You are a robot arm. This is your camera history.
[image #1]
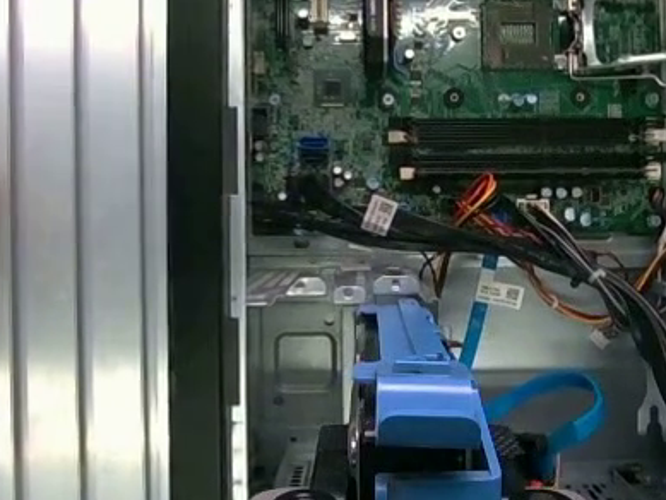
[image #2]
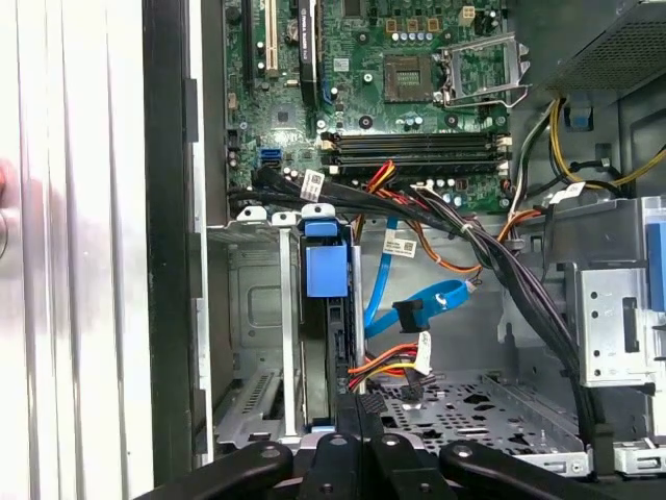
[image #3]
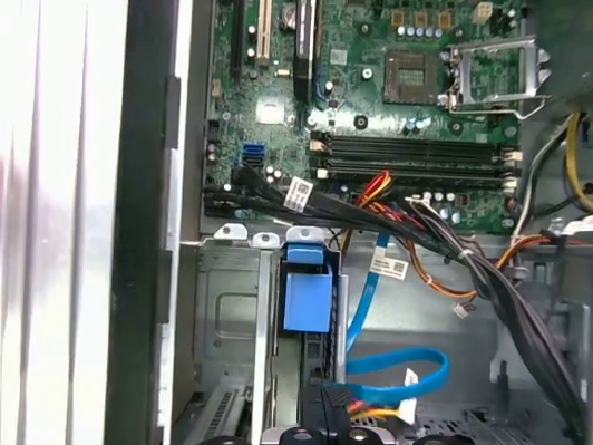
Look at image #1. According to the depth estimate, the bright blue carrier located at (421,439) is 12 cm from the camera.
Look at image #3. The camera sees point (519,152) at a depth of 33 cm.
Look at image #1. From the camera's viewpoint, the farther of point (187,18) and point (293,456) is point (293,456).
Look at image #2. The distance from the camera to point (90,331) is 37 cm.
